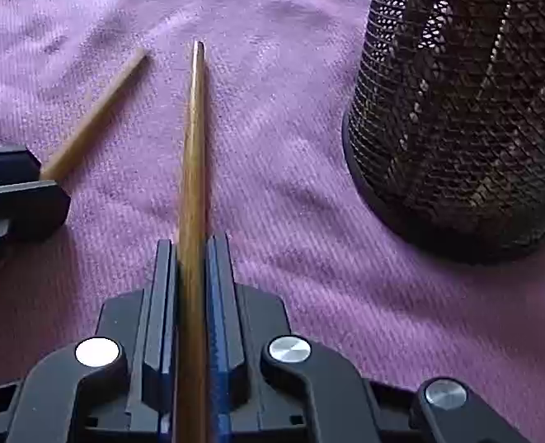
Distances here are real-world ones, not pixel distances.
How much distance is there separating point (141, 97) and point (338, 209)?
73 mm

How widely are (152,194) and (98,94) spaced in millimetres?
45

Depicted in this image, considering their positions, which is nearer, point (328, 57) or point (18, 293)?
point (18, 293)

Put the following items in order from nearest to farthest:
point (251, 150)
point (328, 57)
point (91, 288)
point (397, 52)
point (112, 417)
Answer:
point (112, 417) < point (397, 52) < point (91, 288) < point (251, 150) < point (328, 57)

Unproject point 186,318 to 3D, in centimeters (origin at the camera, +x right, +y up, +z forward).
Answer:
(-1.9, -2.2, 11.3)

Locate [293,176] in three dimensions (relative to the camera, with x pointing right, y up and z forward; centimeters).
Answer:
(0.6, 1.2, 14.2)

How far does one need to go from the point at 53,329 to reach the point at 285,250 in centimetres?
6.3

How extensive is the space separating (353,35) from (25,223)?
12.7cm

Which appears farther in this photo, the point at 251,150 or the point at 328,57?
the point at 328,57

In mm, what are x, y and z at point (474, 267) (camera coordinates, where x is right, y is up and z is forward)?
(55, -14, 130)

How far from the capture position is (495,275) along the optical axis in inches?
5.07

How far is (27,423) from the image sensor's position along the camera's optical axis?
0.062m

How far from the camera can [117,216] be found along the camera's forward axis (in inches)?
5.29

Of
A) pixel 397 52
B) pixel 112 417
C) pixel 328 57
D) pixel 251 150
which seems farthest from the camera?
pixel 328 57

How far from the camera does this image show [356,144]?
141 mm

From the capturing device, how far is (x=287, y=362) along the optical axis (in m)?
0.081

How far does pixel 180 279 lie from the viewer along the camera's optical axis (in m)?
0.118

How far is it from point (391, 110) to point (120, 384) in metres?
0.083

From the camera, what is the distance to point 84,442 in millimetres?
68

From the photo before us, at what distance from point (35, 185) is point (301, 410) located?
86 mm

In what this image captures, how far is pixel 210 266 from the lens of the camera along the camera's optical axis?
4.28 inches

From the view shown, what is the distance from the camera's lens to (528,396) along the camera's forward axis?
112mm

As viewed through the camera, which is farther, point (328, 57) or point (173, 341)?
point (328, 57)
